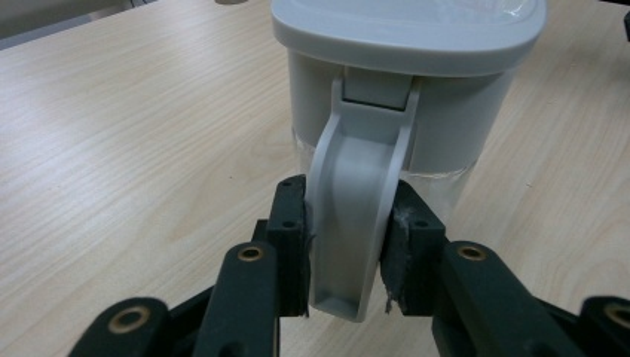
(1) Estimate the real-world distance between the point at <300, 344> and the point at <606, 274>. [centimeters]
Solution: 14.7 cm
(2) Which is farther from the spot the photo was taken from, the point at <593, 156> or the point at <112, 40>?
Solution: the point at <112, 40>
(3) the camera and the point at <546, 223> less than 10 cm apart? Reply YES or NO.
Solution: NO
(4) What's the camera depth reading for the point at <83, 131>, in centimeters?
Solution: 24.0 cm
(5) What's the camera's distance to the point at <606, 274>, in centimeters?
Solution: 15.2 cm
(6) What's the distance to the point at <300, 344> from the camera position, in centimeters?
Solution: 13.6 cm
